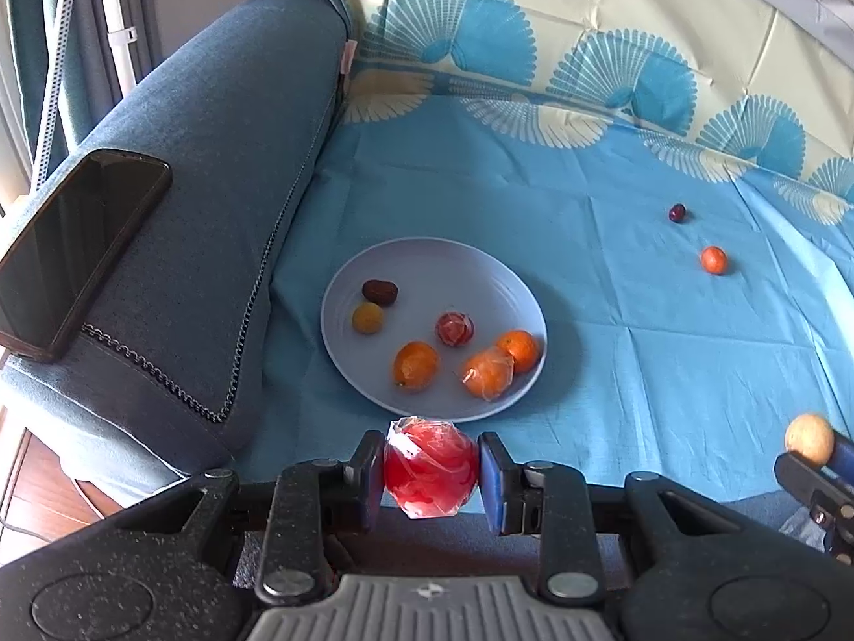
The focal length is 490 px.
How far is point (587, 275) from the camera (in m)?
0.524
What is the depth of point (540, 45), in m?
0.645
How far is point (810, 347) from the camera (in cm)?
50.9
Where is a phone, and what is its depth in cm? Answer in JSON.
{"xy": [38, 294], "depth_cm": 20.7}
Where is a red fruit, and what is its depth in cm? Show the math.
Location: (431, 464)
Opposite edges: (431, 420), (431, 517)
Size in the image = 517 - 420 = 97 px
Actual size ≈ 2.8 cm
Depth = focal length * actual size / size in the image = 490 * 2.8 / 97 = 14.1 cm
